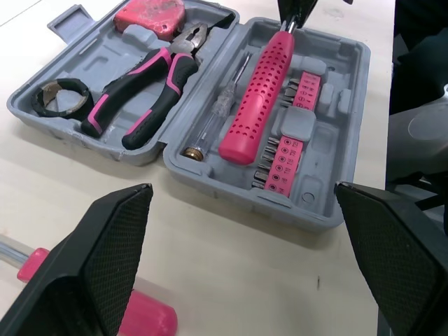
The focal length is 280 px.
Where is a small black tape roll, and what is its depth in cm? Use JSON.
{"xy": [44, 94], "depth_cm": 21.2}
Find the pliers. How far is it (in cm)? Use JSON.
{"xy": [175, 59], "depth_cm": 23.0}
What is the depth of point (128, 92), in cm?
21.6
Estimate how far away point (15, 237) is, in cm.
16.3
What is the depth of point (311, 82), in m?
0.223
